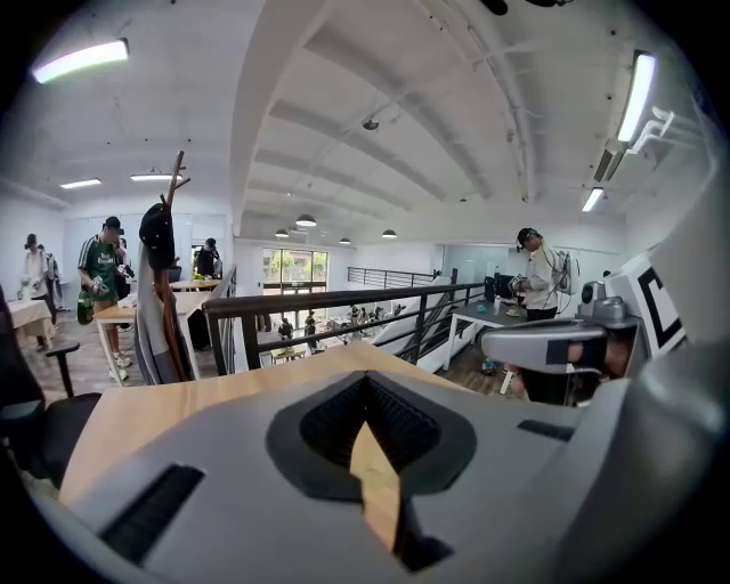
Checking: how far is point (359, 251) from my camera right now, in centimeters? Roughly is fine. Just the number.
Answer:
705
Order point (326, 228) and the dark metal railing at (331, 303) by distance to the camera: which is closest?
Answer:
dark metal railing at (331, 303)
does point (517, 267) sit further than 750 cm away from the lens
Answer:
nope
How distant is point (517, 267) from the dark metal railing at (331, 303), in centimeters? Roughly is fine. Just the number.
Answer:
601
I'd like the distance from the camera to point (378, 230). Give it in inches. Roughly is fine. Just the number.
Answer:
264
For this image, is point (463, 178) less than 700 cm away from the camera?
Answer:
yep
